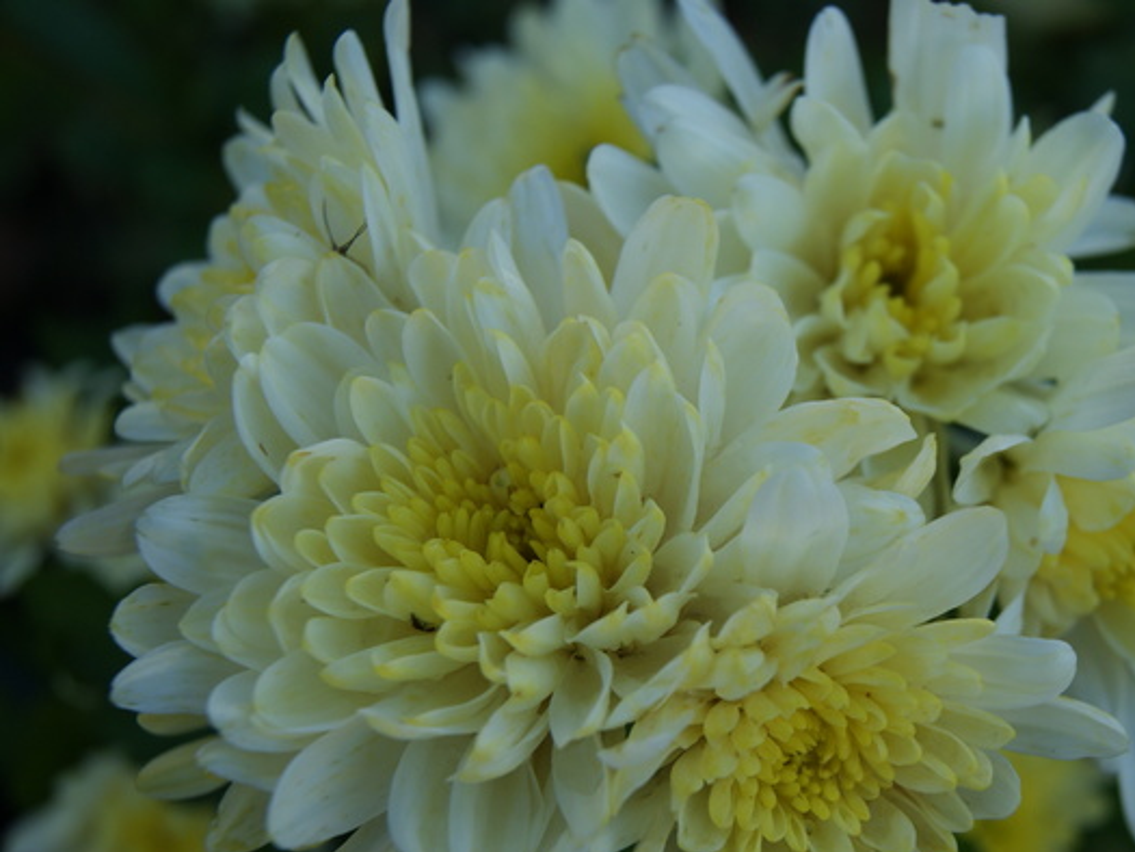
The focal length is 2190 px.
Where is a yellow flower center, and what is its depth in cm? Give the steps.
Location: (493, 526)
Endpoints: (277, 539), (658, 509)
Span in pixels = sqrt((658 - 277)**2 + (539 - 509)**2) = 382 px
True span ~ 3.0 cm
Distance = focal length * true span / span in pixels = 2190 * 3.0 / 382 = 17.2 cm
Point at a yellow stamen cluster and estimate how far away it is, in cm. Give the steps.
Location: (807, 762)
Endpoints: (679, 835), (935, 695)
Span in pixels = sqrt((935 - 679)**2 + (835 - 695)**2) = 292 px
True span ~ 2.3 cm
Distance = focal length * true span / span in pixels = 2190 * 2.3 / 292 = 17.2 cm
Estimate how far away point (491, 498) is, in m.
0.179
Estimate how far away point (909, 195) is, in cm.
19.6
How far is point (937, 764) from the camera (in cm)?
17.2
